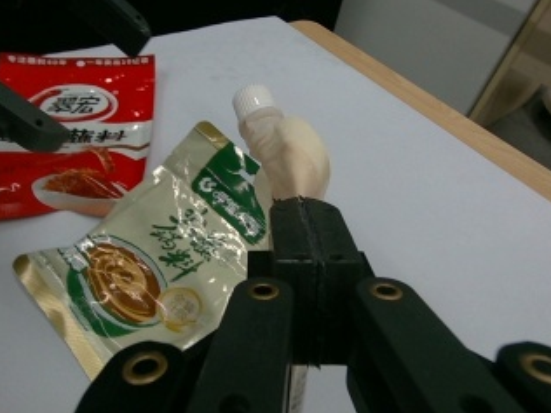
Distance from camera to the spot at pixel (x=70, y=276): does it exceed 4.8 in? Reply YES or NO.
YES
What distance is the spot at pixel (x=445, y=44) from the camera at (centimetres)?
Depth: 138 cm.
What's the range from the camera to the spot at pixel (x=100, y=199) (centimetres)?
Roughly 28 cm.
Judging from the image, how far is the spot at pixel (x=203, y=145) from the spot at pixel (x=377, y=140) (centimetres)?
About 20 cm apart.
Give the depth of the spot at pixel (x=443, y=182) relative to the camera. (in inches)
Looks like 15 in.
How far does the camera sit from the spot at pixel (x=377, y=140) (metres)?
0.40 m, roughly.
